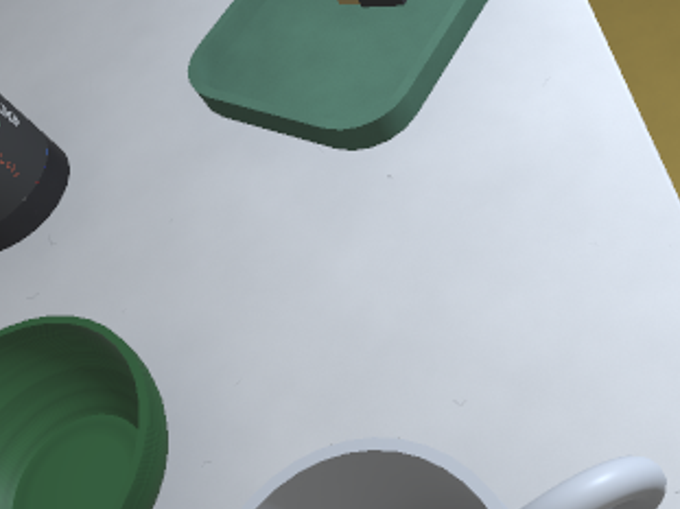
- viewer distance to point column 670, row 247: 25.0 centimetres
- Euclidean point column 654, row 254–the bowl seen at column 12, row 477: 25.4 centimetres
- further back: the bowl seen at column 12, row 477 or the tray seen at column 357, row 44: the tray
